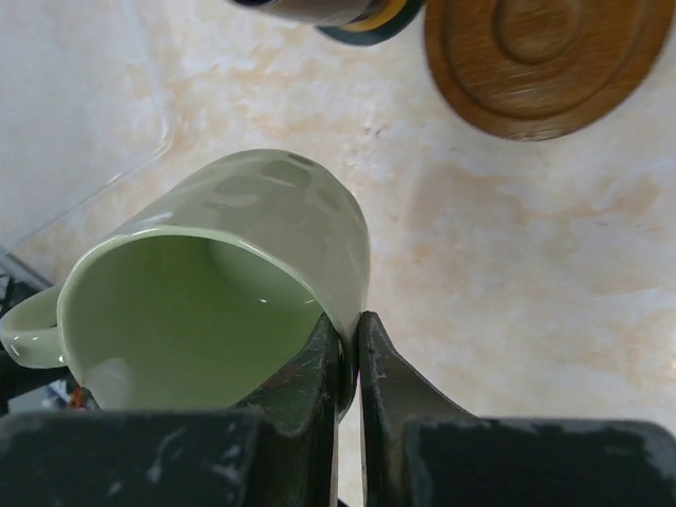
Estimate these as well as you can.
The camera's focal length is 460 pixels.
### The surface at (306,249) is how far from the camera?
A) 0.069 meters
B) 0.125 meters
B

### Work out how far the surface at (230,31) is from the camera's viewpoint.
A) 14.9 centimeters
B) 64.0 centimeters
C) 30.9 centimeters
C

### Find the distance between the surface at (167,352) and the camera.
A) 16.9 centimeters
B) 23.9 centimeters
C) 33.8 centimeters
A

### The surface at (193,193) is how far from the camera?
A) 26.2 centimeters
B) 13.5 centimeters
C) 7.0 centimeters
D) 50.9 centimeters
B

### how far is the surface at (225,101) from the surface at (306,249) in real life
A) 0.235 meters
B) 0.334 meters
A

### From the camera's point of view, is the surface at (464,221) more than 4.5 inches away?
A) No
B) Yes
B

